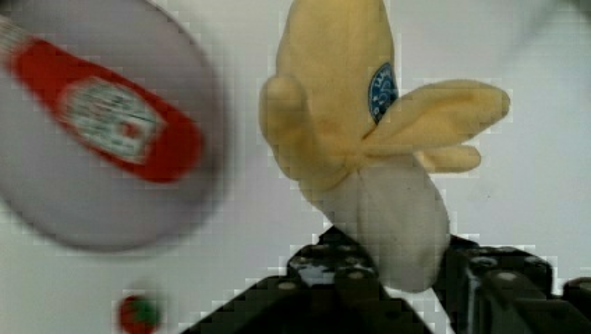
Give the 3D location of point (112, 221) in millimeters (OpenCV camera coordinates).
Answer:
(-174, 55, 396)

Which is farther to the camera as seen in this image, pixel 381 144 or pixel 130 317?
pixel 130 317

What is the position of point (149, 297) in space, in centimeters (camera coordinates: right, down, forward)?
(-14.1, 12.5, 40.0)

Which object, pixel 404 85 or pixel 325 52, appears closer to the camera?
pixel 325 52

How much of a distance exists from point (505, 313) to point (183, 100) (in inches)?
13.28

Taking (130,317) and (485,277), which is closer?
(485,277)

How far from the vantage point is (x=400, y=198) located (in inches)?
5.96

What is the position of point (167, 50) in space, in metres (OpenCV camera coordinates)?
(-0.120, -0.100, 0.386)

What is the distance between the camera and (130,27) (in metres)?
0.38

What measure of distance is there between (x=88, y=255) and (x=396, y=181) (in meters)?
0.34

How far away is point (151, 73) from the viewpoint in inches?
15.17

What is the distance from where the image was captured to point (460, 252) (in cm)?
13.6

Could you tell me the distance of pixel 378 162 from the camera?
15.7 centimetres

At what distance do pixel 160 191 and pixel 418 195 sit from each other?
29.7cm

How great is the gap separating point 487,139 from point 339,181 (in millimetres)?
299

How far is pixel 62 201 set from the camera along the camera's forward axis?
39.2cm

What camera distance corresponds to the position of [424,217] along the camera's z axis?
15.0 cm

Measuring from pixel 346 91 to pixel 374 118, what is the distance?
1.6 cm

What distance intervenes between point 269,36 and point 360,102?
256 millimetres

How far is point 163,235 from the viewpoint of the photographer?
0.40m

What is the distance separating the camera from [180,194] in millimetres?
396
